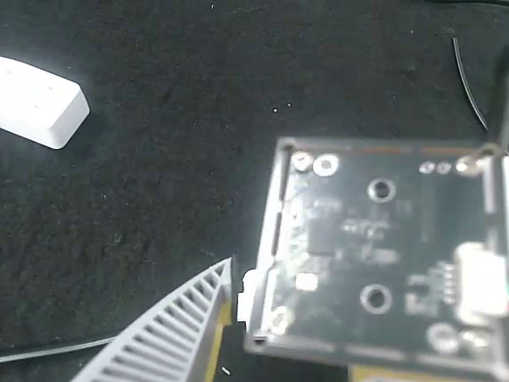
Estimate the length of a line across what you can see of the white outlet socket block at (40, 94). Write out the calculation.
Real span: about 3.2 cm
Endpoints: (24, 136), (49, 72)
Apparent span = sqrt((49 - 24)^2 + (136 - 72)^2) = 69 px
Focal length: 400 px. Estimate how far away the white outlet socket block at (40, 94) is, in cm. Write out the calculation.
Depth = focal length * real span / apparent span = 400 * 3.2 / 69 = 18.6 cm
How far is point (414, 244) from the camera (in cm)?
7.9
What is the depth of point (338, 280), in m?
0.079
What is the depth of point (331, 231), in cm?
8.3
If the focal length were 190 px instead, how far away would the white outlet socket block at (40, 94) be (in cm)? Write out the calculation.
Depth = focal length * real span / apparent span = 190 * 3.2 / 69 = 8.8 cm
